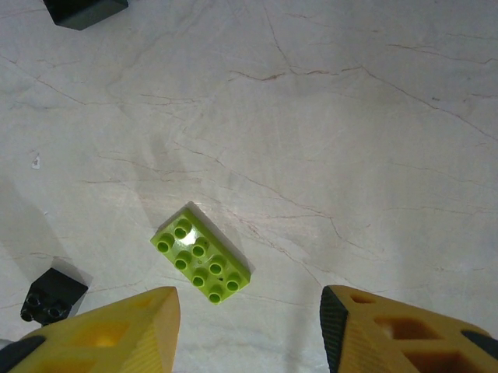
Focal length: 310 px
If this photo were printed on thin paper and held up to a light, would the green lego @ (189,245) look to the right or left of the black cube @ (52,295) when seen from the back? left
Would turning the camera right swing it away from or toward the black cube @ (52,295)? away from
